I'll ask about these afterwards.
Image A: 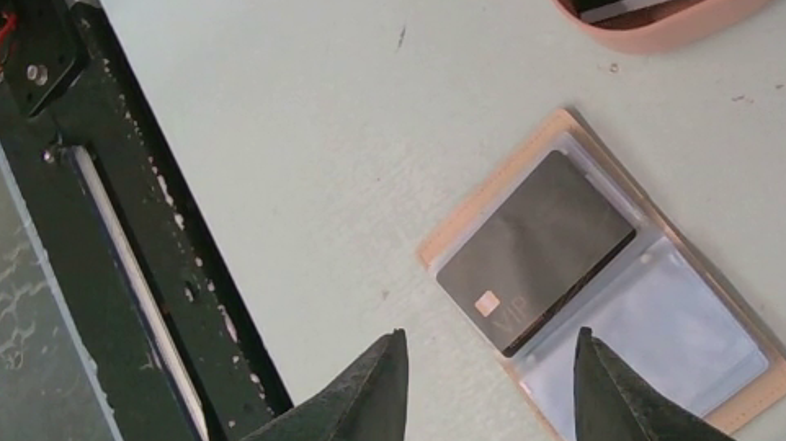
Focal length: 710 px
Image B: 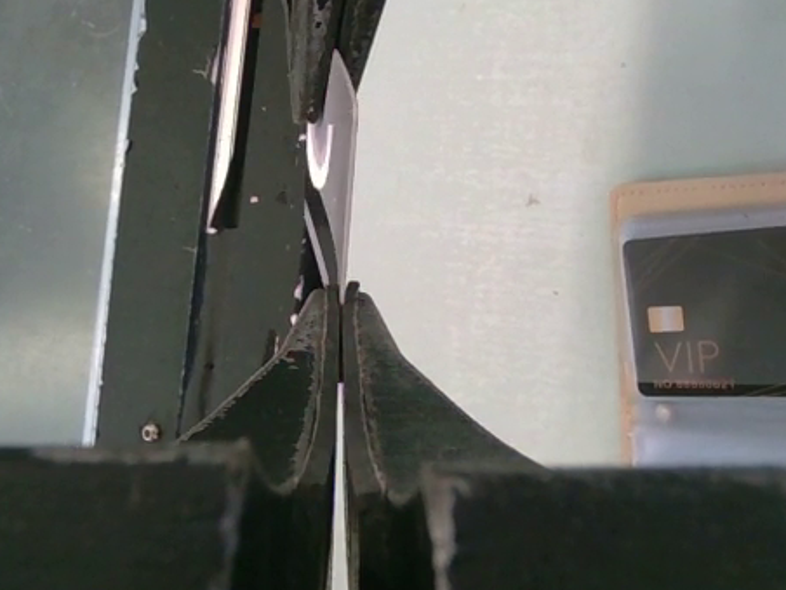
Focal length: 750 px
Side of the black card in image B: right.
